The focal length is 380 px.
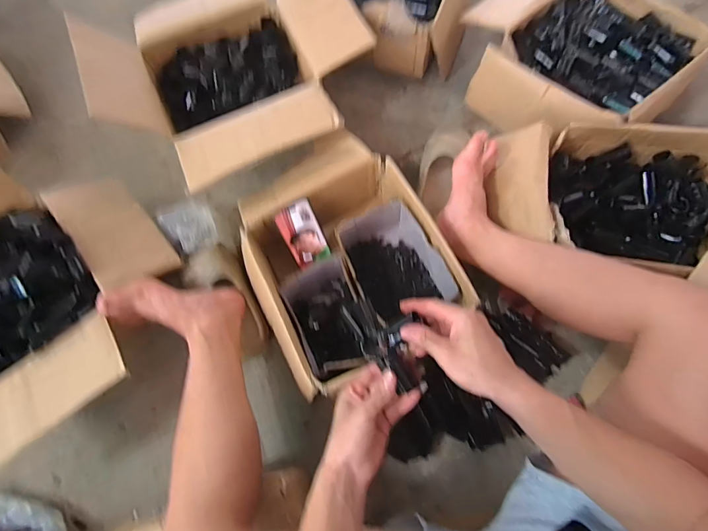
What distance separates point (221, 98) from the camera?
0.85m

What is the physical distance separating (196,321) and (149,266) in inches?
6.38

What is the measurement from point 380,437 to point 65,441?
60.4cm

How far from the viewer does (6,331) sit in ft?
1.96

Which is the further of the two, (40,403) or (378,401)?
(40,403)

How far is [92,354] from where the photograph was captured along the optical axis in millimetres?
572

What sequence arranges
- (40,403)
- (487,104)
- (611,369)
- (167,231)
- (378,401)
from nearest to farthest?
1. (378,401)
2. (40,403)
3. (611,369)
4. (167,231)
5. (487,104)

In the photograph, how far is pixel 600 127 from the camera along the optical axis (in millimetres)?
706

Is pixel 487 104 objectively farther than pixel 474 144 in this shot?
Yes

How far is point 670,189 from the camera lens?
695 mm

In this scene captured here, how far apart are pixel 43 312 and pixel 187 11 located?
0.70 metres

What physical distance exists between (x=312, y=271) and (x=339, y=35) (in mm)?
481

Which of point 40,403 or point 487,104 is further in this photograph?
point 487,104

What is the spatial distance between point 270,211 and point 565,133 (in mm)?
580

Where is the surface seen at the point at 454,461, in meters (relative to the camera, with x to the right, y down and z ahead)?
(0.170, 0.332, 0.647)

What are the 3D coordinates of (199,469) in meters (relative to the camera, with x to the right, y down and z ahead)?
(-0.198, 0.262, 0.491)

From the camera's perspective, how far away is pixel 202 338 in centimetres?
61.2

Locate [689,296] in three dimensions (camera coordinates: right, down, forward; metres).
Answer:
(0.402, 0.038, 0.460)

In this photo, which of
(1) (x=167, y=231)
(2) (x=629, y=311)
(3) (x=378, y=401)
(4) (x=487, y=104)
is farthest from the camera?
(4) (x=487, y=104)

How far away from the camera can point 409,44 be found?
0.85 metres

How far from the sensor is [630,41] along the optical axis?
81.2cm

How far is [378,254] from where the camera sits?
762 mm

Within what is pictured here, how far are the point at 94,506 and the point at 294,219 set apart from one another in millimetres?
601
